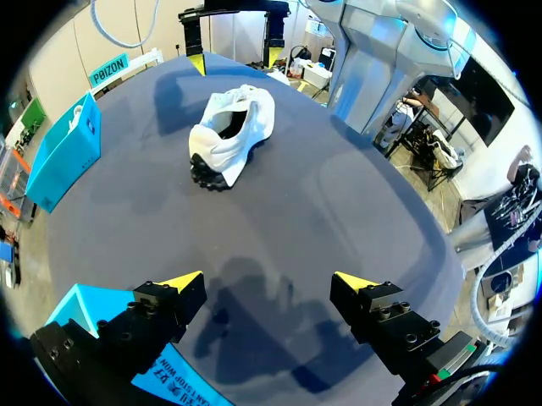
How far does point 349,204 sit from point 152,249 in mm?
379

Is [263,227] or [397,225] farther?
[397,225]

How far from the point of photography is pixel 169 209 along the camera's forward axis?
0.29 meters

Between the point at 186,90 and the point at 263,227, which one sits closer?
the point at 263,227

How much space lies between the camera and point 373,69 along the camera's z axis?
449 millimetres

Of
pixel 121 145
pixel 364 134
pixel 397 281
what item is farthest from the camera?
pixel 364 134

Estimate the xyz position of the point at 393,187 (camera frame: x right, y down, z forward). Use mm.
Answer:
(309, -49, 367)

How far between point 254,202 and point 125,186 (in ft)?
0.97

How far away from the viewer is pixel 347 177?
14.20 inches

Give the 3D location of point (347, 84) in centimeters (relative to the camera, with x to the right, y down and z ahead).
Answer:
(33.0, -52.0, 57.2)

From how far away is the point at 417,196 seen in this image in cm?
36.8

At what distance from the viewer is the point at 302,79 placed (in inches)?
79.23

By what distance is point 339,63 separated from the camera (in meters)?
0.58

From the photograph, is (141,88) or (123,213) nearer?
(123,213)

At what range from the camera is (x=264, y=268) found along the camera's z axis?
267 millimetres

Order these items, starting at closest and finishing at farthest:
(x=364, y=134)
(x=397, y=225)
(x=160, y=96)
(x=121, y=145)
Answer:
(x=397, y=225) < (x=121, y=145) < (x=160, y=96) < (x=364, y=134)

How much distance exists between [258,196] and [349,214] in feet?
0.58

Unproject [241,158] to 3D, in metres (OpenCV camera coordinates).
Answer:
(-0.050, -0.088, 0.315)

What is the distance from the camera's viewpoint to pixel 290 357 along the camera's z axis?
20.6 centimetres

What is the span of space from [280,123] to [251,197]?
22.5cm

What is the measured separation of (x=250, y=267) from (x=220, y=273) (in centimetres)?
4.8

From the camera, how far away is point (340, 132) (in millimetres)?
427

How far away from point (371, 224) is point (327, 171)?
0.14 metres
